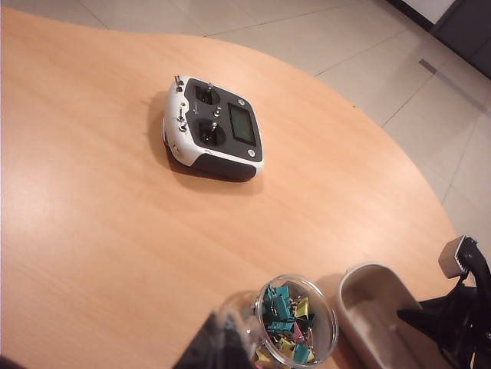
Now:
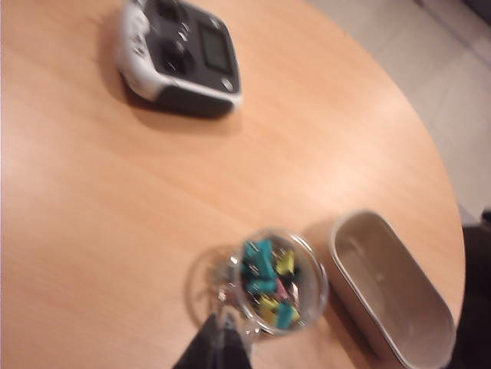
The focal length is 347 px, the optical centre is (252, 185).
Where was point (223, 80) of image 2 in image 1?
[248, 149]
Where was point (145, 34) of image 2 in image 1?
[186, 114]
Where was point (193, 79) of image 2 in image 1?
[224, 149]
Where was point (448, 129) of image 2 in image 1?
[466, 189]
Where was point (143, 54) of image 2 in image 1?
[184, 129]
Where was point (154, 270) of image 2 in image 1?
[188, 309]
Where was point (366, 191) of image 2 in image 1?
[376, 246]
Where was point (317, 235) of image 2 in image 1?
[330, 285]
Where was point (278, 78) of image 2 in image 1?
[295, 146]
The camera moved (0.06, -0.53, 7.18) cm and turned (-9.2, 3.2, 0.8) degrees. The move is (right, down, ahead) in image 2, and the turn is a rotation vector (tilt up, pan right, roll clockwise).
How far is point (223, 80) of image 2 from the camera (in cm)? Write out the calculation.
Match in image 1: (248, 149)
Lens distortion: small
Without the rotation = (248, 149) rotated by (9.2, -3.2, -0.8) degrees = (227, 91)
Parallax in y = 91 − 80 = 11 px
Pixels from centre = 91 − 185 = -94 px
Depth = (focal length × move down − pixels from centre × move ahead) ÷ parallax = (347 × (-0.53) − (-94) × 7.18) ÷ 11 = (-183.91 − (-674.92)) ÷ 11 = 491.01 ÷ 11 = 44.6 cm
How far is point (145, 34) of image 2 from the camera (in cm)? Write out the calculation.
Match in image 1: (186, 114)
Lens distortion: small
Without the rotation = (186, 114) rotated by (9.2, -3.2, -0.8) degrees = (161, 53)
Parallax in y = 53 − 34 = 19 px
Pixels from centre = 53 − 185 = -132 px
Depth = (focal length × move down − pixels from centre × move ahead) ÷ parallax = (347 × (-0.53) − (-132) × 7.18) ÷ 19 = (-183.91 − (-947.76)) ÷ 19 = 763.85 ÷ 19 = 40.2 cm
